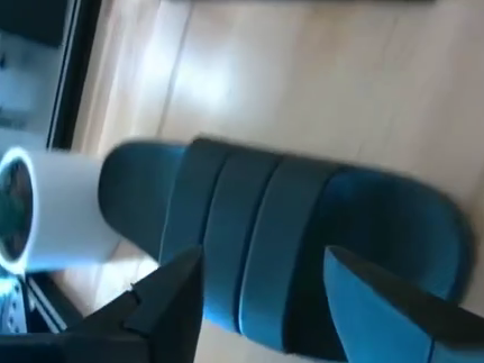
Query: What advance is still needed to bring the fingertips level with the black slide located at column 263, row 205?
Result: 4.2 centimetres.
